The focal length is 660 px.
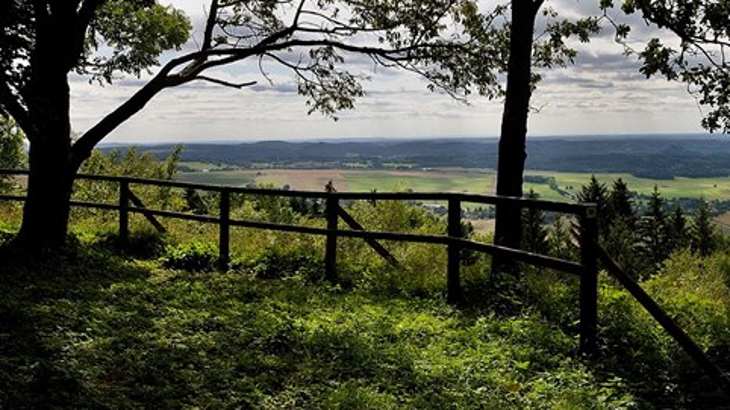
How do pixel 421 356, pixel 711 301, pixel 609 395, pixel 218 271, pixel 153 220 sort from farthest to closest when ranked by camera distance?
pixel 153 220
pixel 218 271
pixel 711 301
pixel 421 356
pixel 609 395

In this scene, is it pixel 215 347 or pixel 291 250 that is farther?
pixel 291 250

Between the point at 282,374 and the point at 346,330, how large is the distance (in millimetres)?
1481

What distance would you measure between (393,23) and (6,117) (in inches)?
276

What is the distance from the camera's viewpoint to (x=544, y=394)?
18.9 ft

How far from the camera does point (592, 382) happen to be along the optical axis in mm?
6081

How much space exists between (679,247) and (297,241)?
156 ft

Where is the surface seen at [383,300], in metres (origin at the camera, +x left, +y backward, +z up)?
(-0.28, -9.54, -1.37)

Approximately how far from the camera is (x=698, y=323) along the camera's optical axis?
698cm

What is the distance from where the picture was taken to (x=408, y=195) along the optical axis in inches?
386

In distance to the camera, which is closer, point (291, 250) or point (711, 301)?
point (711, 301)

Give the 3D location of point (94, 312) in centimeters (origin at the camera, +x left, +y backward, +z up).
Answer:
(325, -826, -130)

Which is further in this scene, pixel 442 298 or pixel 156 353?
pixel 442 298

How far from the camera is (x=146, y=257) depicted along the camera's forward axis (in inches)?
512

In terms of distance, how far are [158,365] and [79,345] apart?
94 cm

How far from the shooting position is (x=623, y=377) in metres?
6.19

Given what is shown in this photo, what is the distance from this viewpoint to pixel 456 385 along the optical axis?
6.00 metres

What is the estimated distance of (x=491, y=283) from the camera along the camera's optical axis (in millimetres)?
9225

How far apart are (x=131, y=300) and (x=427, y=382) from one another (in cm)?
485

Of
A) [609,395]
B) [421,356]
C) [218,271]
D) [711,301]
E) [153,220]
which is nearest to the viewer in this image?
[609,395]

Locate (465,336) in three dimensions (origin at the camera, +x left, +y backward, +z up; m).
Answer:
(-1.14, -7.49, -1.49)

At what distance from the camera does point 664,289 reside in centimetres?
963

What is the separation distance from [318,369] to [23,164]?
6875cm
